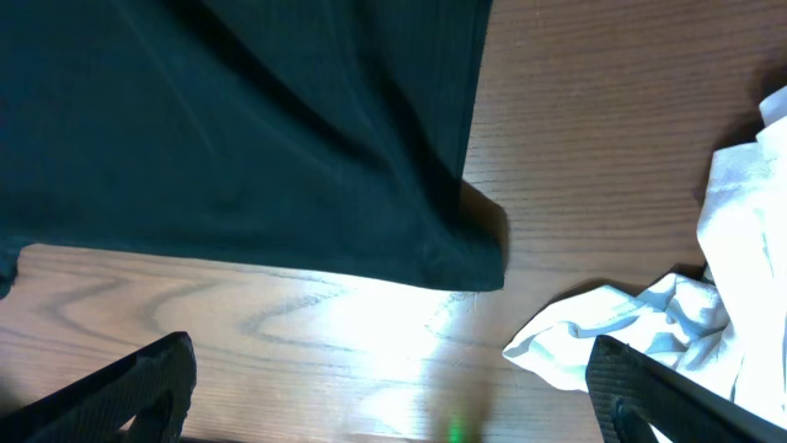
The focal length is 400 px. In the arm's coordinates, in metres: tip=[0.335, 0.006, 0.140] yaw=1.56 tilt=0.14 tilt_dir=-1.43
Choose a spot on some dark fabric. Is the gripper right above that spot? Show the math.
Dark fabric: at (239, 129)
Going straight down, the gripper lands at: (428, 166)
Offset right in the image ≈ -0.115 m
Offset up in the image ≈ 0.016 m
Image right, in the arm's axes = (cos(yaw), sin(yaw)) = (cos(1.56), sin(1.56)) = (0.011, 1.000)
Image up, in the arm's axes = (-sin(yaw), cos(yaw)) = (-1.000, 0.011)
Move = offset right × image right + offset up × image up = -0.115 × (0.011, 1.000) + 0.016 × (-1.000, 0.011) = (-0.017, -0.115) m
New position = tip + move = (0.335, 0.006) + (-0.017, -0.115) = (0.318, -0.109) m
Length of the move = √((-0.017)² + (-0.115)²) = 0.116 m
Lined up (within 0.02 m)? 0.116 ≥ 0.02, so no
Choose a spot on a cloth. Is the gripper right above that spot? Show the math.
Cloth: at (706, 326)
Going straight down, the gripper lands at: (428, 166)
Offset right in the image ≈ 0.165 m
Offset up in the image ≈ -0.080 m
Image right, in the arm's axes = (cos(yaw), sin(yaw)) = (cos(1.56), sin(1.56)) = (0.011, 1.000)
Image up, in the arm's axes = (-sin(yaw), cos(yaw)) = (-1.000, 0.011)
Move = offset right × image right + offset up × image up = 0.165 × (0.011, 1.000) + (-0.080) × (-1.000, 0.011) = (0.082, 0.164) m
New position = tip + move = (0.335, 0.006) + (0.082, 0.164) = (0.417, 0.170) m
Length of the move = √(0.082² + 0.164²) = 0.183 m
Lined up (within 0.02 m)? 0.183 ≥ 0.02, so no
